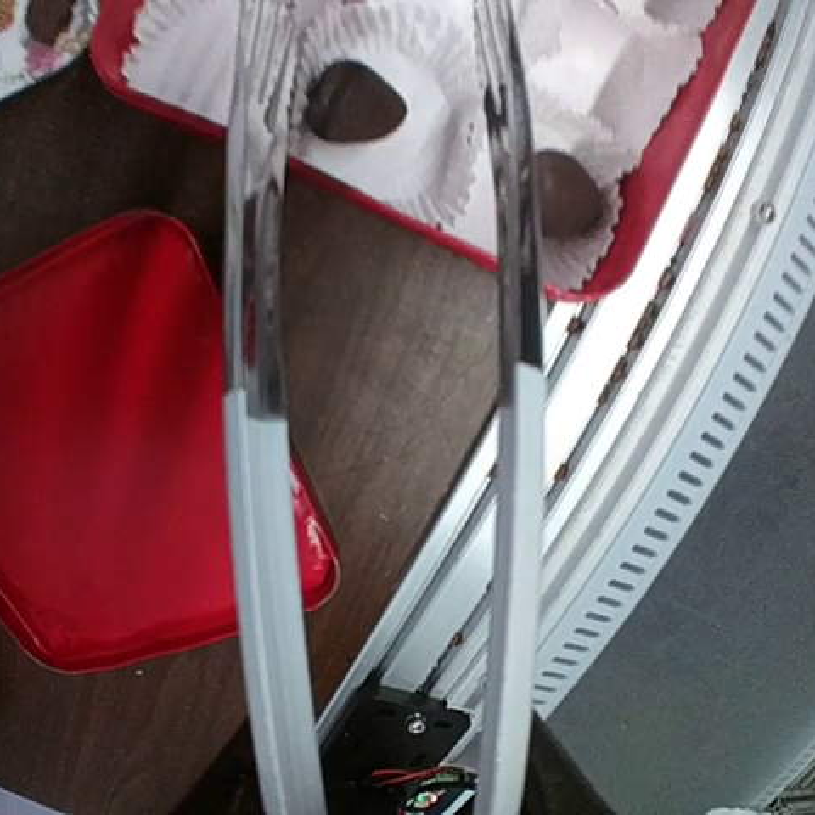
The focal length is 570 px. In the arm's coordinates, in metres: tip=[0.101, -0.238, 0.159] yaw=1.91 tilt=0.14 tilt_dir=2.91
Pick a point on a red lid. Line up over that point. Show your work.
Red lid: at (53, 411)
Going straight down, the gripper lands at: (364, 442)
Gap right in the picture: about -0.136 m
Gap up in the picture: about 0.017 m
Picture right, in the arm's axes = (cos(yaw), sin(yaw)) = (cos(1.91), sin(1.91)) = (-0.333, 0.943)
Picture up, in the arm's axes = (-sin(yaw), cos(yaw)) = (-0.943, -0.333)
Move = gap right * picture right + gap up * picture up = -0.136 * (-0.333, 0.943) + 0.017 * (-0.943, -0.333) = (0.029, -0.134) m
New position = tip + move = (0.101, -0.238) + (0.029, -0.134) = (0.130, -0.372) m
Length of the move = sqrt(0.029^2 + (-0.134)^2) = 0.137 m
Lined up before the move (within 0.02 m)? 0.137 >= 0.02, so no
